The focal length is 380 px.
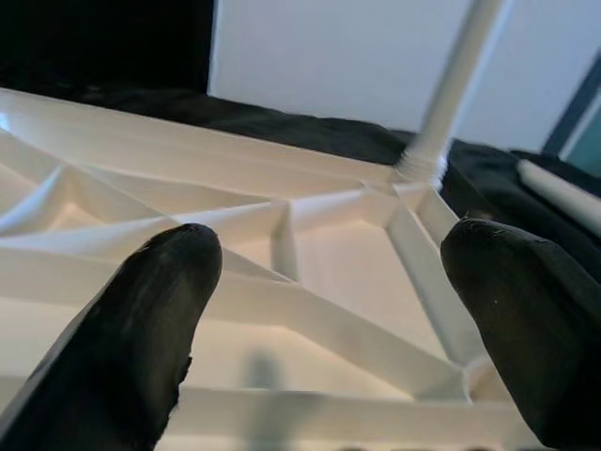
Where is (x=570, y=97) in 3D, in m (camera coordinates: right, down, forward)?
(0.587, -0.283, 0.838)

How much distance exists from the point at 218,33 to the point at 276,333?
50.6 cm

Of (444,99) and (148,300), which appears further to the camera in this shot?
(444,99)

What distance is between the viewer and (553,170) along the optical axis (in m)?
0.876

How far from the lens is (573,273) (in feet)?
0.215

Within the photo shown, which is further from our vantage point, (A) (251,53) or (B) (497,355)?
(A) (251,53)

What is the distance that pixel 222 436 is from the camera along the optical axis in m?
0.158

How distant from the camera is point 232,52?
0.583 metres

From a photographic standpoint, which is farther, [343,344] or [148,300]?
[343,344]

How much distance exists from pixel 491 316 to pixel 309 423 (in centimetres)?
11.6

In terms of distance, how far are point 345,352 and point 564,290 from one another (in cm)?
17.2

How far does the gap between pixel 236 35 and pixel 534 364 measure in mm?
613

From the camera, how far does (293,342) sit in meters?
0.221

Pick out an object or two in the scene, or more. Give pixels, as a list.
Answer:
- ribbing [310, 235]

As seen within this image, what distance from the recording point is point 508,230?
84mm

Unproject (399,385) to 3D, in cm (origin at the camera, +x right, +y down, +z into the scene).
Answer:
(5.3, 9.0, 21.2)

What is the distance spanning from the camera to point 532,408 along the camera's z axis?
7.2 centimetres

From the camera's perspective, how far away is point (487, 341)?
0.280ft
